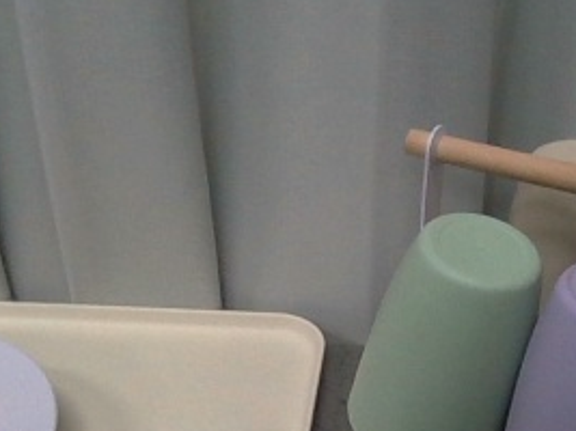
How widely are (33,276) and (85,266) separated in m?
0.05

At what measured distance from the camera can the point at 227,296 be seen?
0.60m

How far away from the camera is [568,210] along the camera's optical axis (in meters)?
0.43

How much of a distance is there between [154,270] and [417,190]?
0.20 metres

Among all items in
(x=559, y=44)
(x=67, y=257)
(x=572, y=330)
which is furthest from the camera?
(x=67, y=257)

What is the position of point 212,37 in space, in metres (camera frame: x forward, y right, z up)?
(0.518, -0.042, 0.101)

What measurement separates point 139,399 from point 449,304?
0.830ft

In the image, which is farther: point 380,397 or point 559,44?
point 559,44

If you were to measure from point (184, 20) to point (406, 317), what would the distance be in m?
0.23

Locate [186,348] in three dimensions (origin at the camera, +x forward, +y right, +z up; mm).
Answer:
(576, -67, -90)

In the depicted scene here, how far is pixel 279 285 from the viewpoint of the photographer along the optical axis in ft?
1.91

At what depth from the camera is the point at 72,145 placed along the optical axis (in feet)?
1.74

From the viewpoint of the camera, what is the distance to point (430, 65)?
487 millimetres

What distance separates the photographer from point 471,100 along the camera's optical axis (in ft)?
1.66

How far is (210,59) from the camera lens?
1.724 ft

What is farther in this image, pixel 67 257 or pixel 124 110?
pixel 67 257

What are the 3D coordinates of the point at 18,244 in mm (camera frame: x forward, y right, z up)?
(603, -183, -22)

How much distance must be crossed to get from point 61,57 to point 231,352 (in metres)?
0.21

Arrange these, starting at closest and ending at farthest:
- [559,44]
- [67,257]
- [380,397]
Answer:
[380,397] < [559,44] < [67,257]

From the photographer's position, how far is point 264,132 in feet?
1.75

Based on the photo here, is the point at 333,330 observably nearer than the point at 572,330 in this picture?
No

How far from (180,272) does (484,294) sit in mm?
287

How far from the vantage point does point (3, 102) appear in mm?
552
